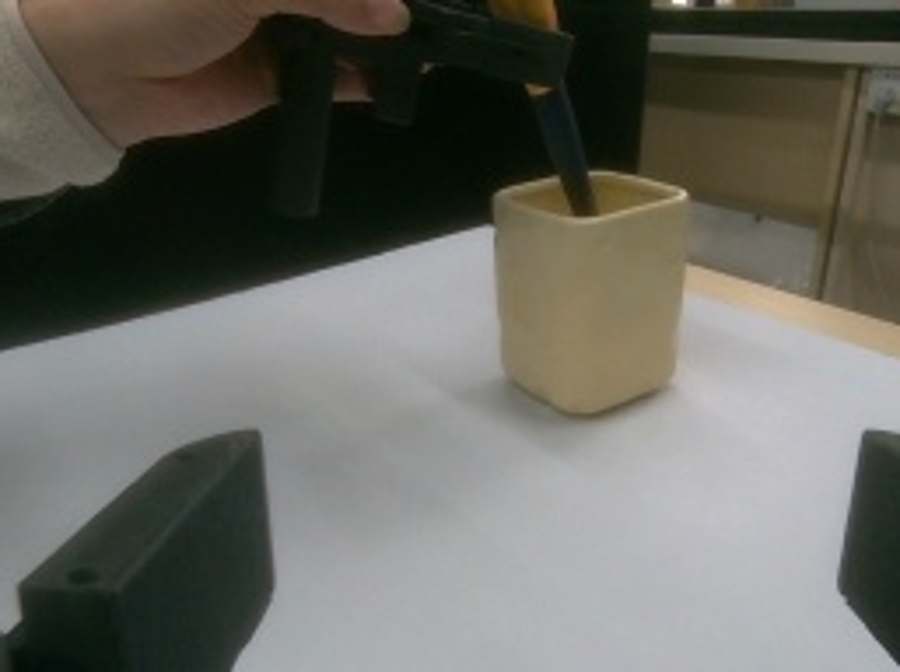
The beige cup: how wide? Roughly 3.7in.
